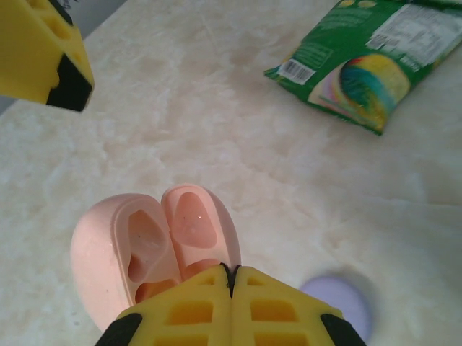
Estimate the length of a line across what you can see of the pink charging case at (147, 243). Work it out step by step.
Physical span ≈ 5.0 cm
Endpoints: (74, 279), (224, 207)
Apparent span = √((224 − 74)² + (279 − 207)²) = 166 px
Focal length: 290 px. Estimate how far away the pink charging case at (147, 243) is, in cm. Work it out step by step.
Distance from the camera = focal length × physical span ÷ apparent span = 290 × 5.0 ÷ 166 = 8.7 cm
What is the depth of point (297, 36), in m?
0.336
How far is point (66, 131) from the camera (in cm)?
40.6
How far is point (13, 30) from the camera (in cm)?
9.8
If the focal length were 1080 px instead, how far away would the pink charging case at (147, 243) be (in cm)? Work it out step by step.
Distance from the camera = focal length × physical span ÷ apparent span = 1080 × 5.0 ÷ 166 = 32.5 cm
